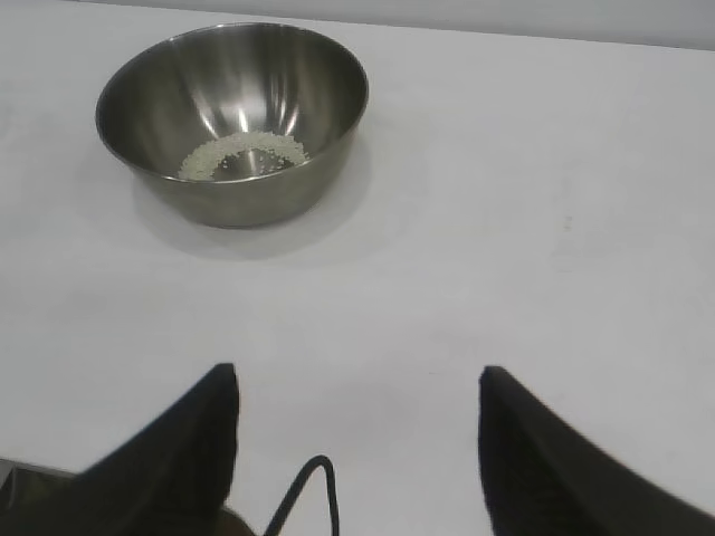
Question: Can you measure the point at (95, 31) to the bowl at (231, 117) (centimeters)?
Answer: Roughly 28.4 cm.

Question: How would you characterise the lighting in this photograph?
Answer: Soft and fairly even.

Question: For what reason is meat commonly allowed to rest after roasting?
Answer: Resting allows the meat to retain more of its juices when it is carved.

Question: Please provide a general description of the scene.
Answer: A shiny metal bowl containing a small amount of pale, granular material stands towards the upper left of a plain white surface. Parts of a gripper and a thin, looped wire extend into view from the bottom edge. The remainder of the surface is largely clear.

Question: Say the depth of the bowl at (231, 117). In centimeters, please.
Answer: Roughly 52.7 cm.

Question: Does the point at (49, 159) or the point at (572, 501) sit farther from the camera?
Answer: The point at (49, 159).

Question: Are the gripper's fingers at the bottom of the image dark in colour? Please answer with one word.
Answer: Yes

